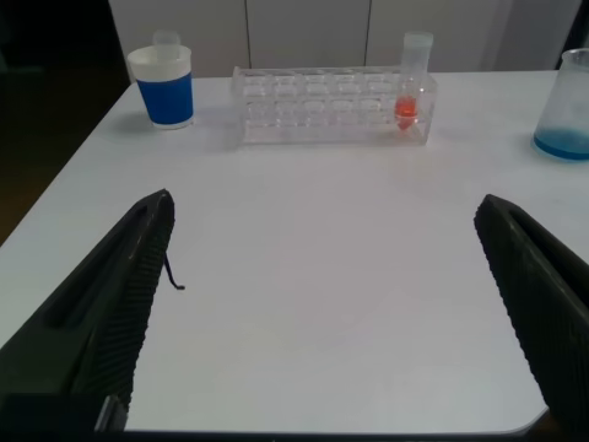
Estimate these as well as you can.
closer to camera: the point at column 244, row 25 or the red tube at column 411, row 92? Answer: Looking at the point at column 244, row 25 and the red tube at column 411, row 92, what sits nearer the lens is the red tube at column 411, row 92.
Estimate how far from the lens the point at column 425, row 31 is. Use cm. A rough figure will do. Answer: Along the camera's viewing axis, the point at column 425, row 31 is 120 cm out.
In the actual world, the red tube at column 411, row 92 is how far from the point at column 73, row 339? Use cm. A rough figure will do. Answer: As the crow flies, the red tube at column 411, row 92 to the point at column 73, row 339 is 46 cm.
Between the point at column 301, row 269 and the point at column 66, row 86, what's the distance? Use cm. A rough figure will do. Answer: A straight line from the point at column 301, row 269 to the point at column 66, row 86 would be 287 cm long.
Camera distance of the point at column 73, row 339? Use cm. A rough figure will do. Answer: The camera is separated from the point at column 73, row 339 by 7 cm.
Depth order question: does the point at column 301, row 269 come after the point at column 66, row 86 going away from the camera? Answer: no
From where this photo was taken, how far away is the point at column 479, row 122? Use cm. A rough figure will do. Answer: Measured from the camera, the point at column 479, row 122 is 53 cm away.
